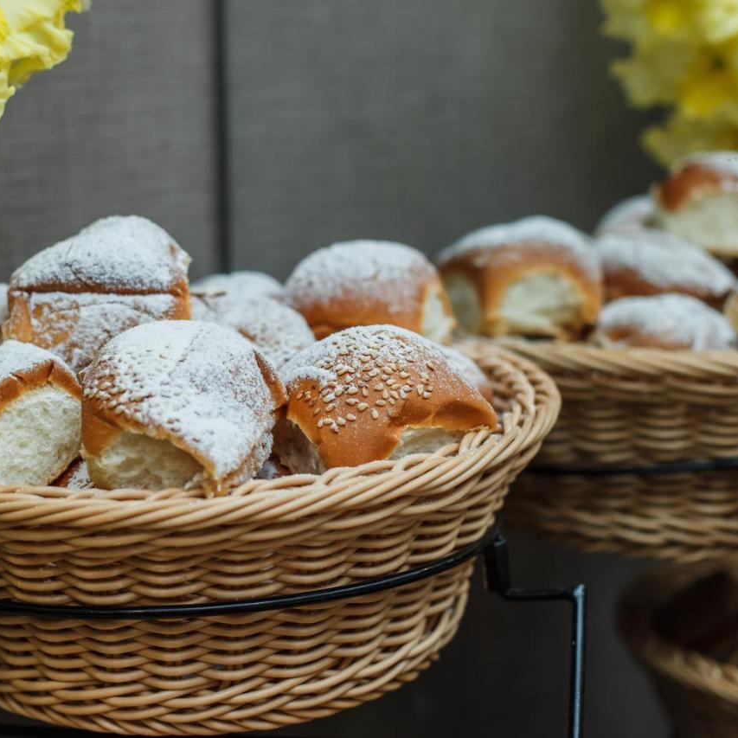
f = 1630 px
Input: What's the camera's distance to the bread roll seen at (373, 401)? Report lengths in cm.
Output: 70.6
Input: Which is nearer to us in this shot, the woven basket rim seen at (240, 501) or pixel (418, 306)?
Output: woven basket rim seen at (240, 501)
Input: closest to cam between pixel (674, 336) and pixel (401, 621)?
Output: pixel (401, 621)
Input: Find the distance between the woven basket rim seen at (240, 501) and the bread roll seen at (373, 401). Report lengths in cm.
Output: 9.3
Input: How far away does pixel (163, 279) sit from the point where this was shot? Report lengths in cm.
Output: 76.2
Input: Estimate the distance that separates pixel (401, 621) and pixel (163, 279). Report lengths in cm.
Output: 19.2
